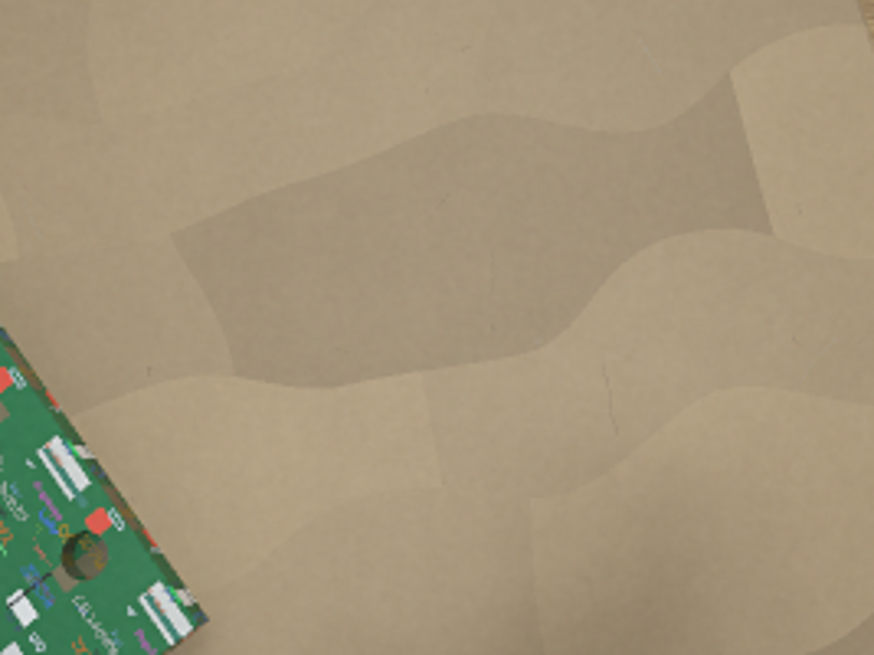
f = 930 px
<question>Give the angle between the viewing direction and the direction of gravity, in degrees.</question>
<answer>11</answer>
